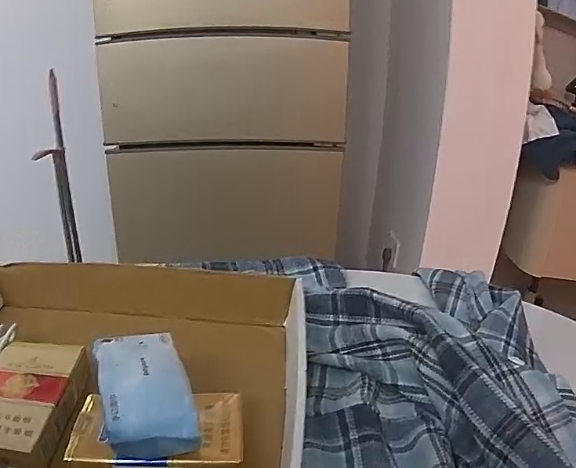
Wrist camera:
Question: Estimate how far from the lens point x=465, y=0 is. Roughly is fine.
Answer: 1.01 metres

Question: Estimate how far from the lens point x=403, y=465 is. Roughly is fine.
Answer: 0.23 metres

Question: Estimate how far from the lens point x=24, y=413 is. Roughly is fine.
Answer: 0.21 metres

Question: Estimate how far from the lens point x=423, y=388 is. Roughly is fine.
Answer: 0.27 metres

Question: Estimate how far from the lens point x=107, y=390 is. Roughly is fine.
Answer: 0.19 metres

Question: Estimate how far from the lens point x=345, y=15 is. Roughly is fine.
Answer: 0.94 metres

